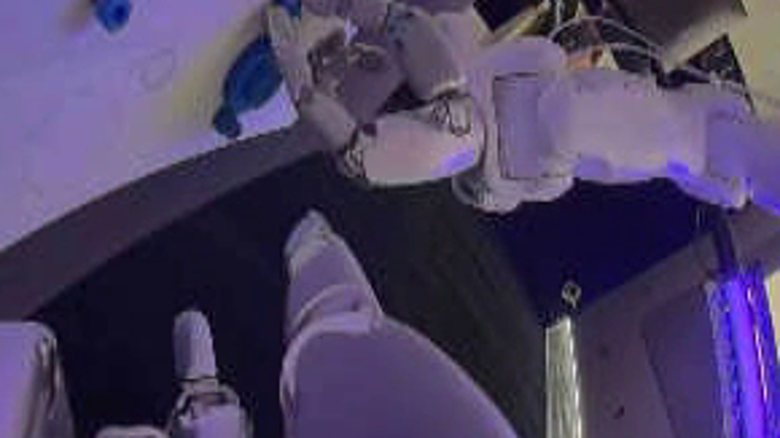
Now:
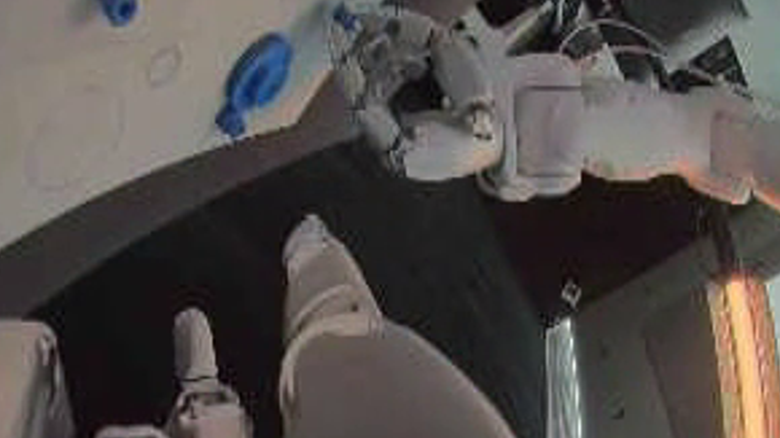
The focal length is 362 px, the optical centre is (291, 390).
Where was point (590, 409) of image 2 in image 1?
[590, 409]
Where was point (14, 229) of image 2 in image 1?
[12, 233]
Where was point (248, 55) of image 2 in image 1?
[244, 56]
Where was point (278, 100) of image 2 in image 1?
[275, 101]
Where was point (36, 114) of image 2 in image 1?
[32, 118]
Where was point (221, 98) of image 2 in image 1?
[218, 99]
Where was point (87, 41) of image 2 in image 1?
[82, 46]
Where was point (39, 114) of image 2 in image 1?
[35, 118]
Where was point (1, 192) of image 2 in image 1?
out of view
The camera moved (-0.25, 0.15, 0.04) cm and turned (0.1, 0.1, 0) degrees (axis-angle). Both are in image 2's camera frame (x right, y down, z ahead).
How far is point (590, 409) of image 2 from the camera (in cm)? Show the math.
In image 1: (590, 409)
Lens distortion: too large to triangulate
Depth ≈ 204.0 cm
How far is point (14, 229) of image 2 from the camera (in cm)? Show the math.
In image 1: (12, 233)
Lens distortion: too large to triangulate
Depth ≈ 17.1 cm
